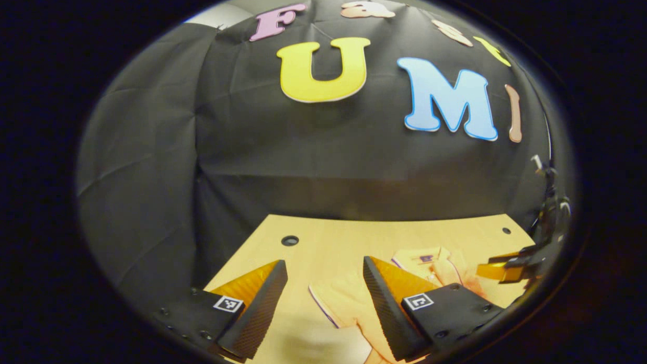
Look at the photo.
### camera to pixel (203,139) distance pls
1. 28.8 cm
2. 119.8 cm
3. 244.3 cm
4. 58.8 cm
4. 58.8 cm

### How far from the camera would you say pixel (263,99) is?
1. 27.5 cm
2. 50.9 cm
2. 50.9 cm

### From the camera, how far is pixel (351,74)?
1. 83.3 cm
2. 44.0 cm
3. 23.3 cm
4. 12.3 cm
2. 44.0 cm

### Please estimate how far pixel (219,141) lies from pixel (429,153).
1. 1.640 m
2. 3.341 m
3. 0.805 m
3. 0.805 m

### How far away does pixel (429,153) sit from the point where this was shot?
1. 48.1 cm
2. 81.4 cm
1. 48.1 cm

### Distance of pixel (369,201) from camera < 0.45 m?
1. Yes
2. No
2. No

